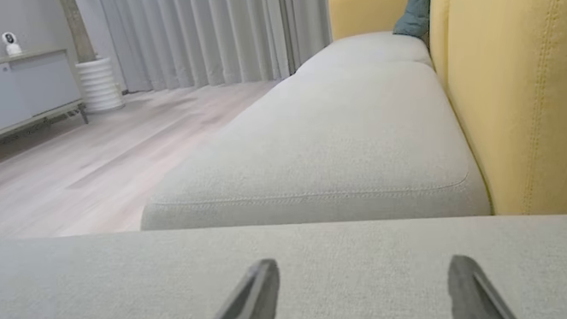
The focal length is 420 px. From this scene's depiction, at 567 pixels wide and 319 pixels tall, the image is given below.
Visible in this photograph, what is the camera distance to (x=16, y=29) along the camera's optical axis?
323.9cm

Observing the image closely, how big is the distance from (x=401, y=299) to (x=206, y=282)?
0.554 ft

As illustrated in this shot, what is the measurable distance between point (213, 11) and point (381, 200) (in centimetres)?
361.0

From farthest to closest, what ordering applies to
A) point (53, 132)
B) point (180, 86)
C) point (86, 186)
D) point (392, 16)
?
point (180, 86) → point (53, 132) → point (392, 16) → point (86, 186)

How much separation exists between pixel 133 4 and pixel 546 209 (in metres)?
4.120

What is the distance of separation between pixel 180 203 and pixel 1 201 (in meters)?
1.609

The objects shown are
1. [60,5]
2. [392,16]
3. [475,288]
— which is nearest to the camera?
[475,288]

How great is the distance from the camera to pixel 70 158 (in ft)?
7.901

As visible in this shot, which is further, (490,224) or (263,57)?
(263,57)

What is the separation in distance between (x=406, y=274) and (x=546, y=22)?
0.333 meters

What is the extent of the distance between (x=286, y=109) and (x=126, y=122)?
90.80 inches

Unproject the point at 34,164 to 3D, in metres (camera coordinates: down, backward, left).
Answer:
(0.043, -2.417, 1.268)

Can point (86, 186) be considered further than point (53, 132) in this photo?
No

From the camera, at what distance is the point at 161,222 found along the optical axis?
0.692 metres

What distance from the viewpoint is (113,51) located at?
167.00 inches

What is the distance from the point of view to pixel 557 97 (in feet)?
1.479

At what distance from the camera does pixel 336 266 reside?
351 mm

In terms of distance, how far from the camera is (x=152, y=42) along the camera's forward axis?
413.1 cm

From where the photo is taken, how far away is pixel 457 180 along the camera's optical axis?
59.9 centimetres

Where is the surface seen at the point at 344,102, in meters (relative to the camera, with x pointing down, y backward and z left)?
(-0.130, -0.997, -0.141)

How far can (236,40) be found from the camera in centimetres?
393.0

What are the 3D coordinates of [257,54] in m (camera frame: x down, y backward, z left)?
(-0.886, -3.934, 0.201)
